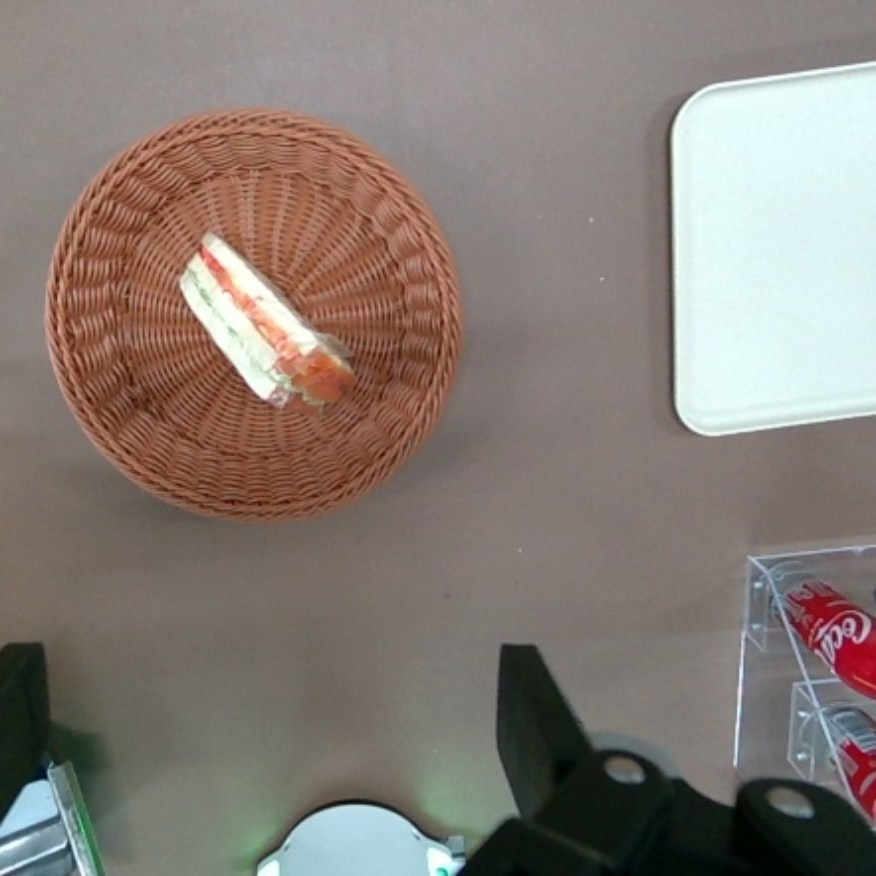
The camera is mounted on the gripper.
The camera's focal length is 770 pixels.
(1) Give a pixel on the sandwich, and its distance along the optical axis in centimetres. Write missing for anything that's not in the picture.
Solution: [262, 322], 49.4cm
